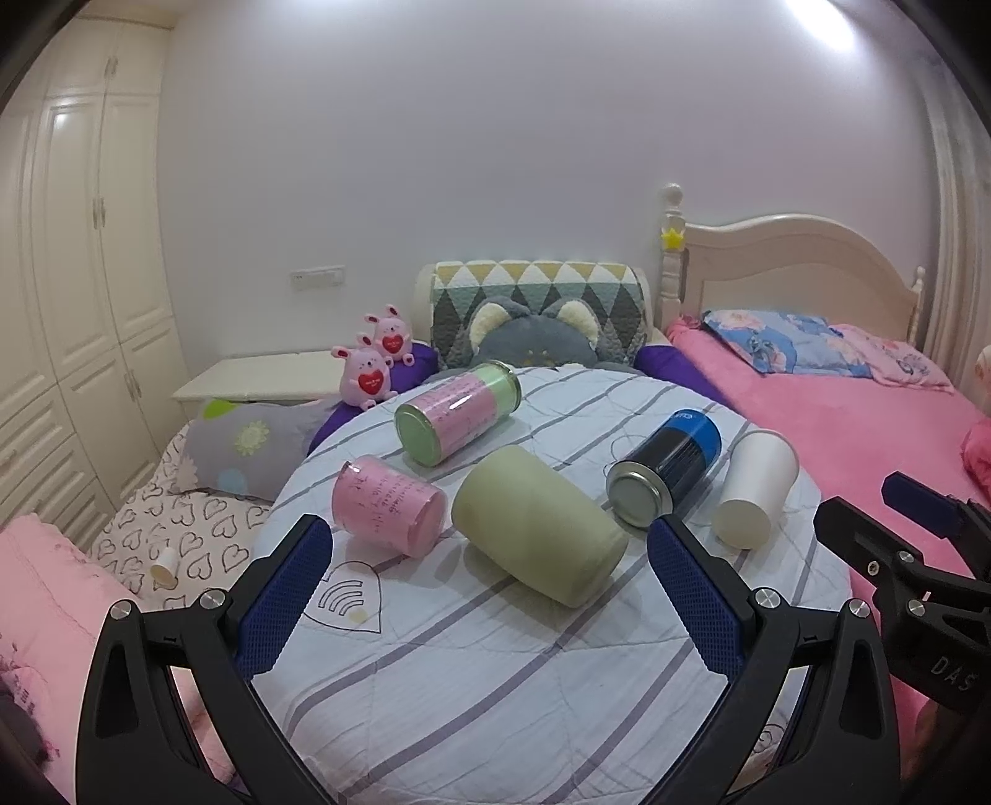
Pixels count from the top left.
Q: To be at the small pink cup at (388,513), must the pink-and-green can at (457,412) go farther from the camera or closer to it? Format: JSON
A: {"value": "closer"}
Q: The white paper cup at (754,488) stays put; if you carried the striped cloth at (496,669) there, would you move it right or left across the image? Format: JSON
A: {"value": "right"}
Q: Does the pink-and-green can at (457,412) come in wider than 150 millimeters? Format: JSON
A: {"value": false}
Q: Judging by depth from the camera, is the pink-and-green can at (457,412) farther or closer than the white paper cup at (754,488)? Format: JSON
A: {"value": "farther"}
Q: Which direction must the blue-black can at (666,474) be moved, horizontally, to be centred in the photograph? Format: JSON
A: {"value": "left"}
